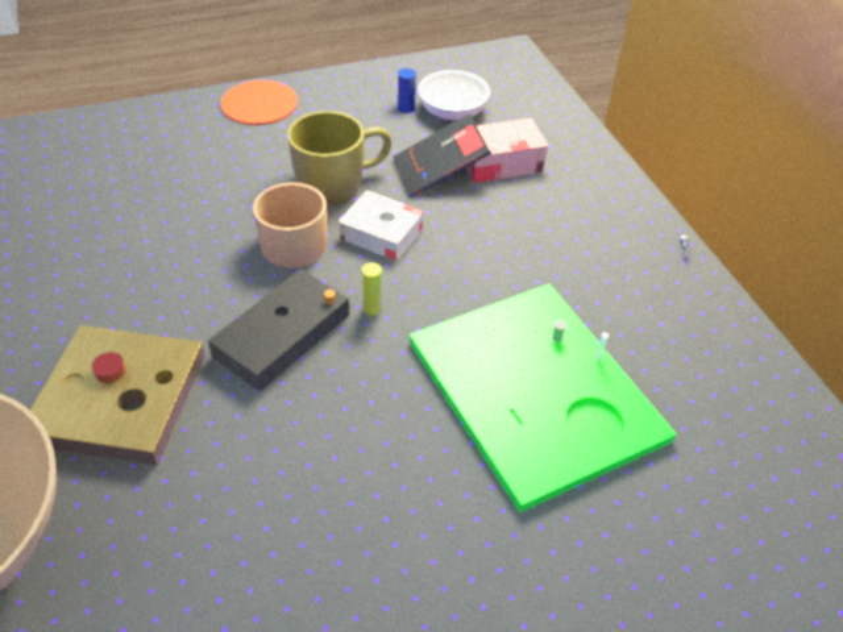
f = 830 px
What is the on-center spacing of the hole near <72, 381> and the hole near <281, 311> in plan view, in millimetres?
195 mm
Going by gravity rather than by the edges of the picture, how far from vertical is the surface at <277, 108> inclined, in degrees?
90°
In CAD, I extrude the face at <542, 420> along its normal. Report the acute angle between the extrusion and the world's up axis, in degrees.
0°
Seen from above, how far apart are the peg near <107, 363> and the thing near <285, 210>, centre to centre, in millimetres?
241 mm
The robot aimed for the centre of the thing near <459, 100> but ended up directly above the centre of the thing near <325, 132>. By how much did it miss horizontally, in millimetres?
215 mm
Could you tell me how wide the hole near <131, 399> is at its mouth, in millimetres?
25 mm
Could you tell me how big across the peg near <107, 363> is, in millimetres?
27 mm
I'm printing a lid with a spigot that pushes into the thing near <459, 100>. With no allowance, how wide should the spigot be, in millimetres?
81 mm
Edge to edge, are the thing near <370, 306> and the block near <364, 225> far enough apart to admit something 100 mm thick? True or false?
false
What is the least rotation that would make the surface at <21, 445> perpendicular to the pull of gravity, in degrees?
61°
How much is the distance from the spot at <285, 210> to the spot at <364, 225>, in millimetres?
91 mm
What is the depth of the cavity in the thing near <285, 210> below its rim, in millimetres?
53 mm
